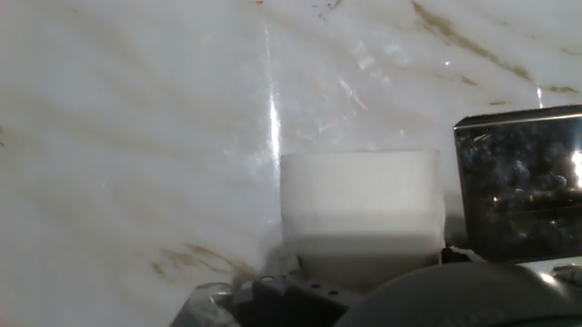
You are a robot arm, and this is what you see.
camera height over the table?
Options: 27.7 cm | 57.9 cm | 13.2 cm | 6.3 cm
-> 27.7 cm
